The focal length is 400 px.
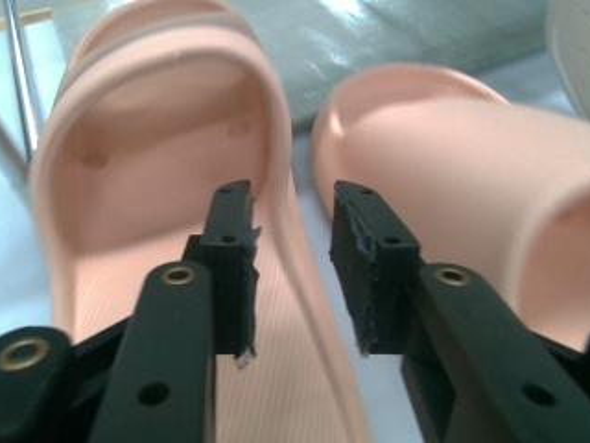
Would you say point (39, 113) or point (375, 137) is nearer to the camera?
point (375, 137)

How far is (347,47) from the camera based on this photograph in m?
0.274

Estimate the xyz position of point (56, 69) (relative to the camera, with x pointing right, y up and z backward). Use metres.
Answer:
(-0.159, 0.101, -0.254)

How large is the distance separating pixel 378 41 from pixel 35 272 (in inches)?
9.90

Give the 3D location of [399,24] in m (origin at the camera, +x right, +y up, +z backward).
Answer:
(0.074, 0.141, -0.292)

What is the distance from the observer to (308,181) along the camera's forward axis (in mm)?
204

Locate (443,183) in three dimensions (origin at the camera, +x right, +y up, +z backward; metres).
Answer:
(0.042, 0.011, -0.116)

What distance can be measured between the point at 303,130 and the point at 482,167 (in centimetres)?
12.5

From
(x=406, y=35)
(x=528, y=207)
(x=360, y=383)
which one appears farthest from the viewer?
(x=406, y=35)

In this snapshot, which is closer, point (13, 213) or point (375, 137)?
point (375, 137)

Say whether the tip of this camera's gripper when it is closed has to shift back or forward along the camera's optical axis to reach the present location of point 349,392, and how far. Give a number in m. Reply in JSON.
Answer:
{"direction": "forward", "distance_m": 0.028}

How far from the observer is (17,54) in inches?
10.21

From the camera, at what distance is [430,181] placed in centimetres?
11.8

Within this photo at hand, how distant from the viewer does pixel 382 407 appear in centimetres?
14.5

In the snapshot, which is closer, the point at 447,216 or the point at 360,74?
the point at 447,216

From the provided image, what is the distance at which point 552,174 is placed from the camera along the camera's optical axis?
101 mm

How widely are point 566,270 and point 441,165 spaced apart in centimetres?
8.7

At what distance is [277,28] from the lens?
0.942 feet

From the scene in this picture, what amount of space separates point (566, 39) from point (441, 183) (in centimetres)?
13.0

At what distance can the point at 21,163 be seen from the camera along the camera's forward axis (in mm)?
156

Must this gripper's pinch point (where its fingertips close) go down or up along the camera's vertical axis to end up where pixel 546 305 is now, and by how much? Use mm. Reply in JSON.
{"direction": "down", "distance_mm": 32}

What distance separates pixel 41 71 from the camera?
0.252m

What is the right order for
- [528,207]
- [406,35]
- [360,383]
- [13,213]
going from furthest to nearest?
[406,35] > [13,213] > [360,383] > [528,207]

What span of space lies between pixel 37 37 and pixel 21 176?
0.587ft

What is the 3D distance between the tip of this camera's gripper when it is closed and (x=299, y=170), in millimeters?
101

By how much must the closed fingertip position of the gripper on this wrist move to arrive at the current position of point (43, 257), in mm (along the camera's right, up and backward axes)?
(-116, -14, -60)

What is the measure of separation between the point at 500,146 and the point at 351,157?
62 millimetres
